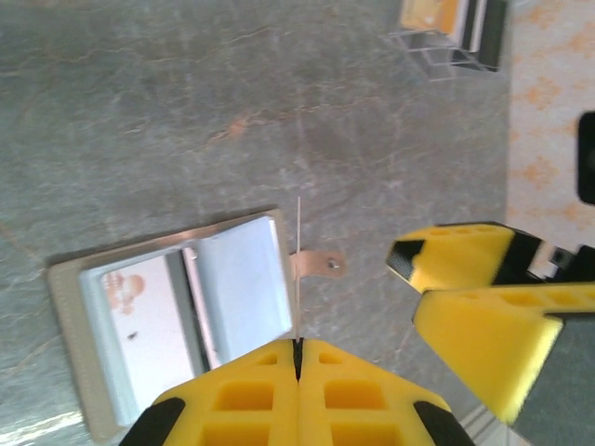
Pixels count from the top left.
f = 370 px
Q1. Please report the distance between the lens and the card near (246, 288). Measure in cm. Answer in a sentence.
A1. The depth of the card near (246, 288) is 26.0 centimetres.

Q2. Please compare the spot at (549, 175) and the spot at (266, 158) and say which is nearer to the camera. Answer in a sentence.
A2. Between the spot at (549, 175) and the spot at (266, 158), the one that comes first in depth is the spot at (266, 158).

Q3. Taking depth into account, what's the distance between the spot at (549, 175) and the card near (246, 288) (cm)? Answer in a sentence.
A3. Between the spot at (549, 175) and the card near (246, 288), the distance is 62.2 centimetres.

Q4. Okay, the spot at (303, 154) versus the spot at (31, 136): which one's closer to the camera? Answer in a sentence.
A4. Between the spot at (303, 154) and the spot at (31, 136), the lens is nearest to the spot at (31, 136).

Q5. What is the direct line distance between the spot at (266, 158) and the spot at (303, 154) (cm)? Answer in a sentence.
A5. distance from the spot at (266, 158) to the spot at (303, 154) is roughly 4.0 centimetres

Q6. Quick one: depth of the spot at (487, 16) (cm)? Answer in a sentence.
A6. By my estimate, the spot at (487, 16) is 40.1 centimetres from the camera.

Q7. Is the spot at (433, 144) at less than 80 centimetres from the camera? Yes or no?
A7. Yes.

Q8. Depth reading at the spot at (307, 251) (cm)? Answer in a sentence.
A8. The range from the camera to the spot at (307, 251) is 31.2 centimetres.

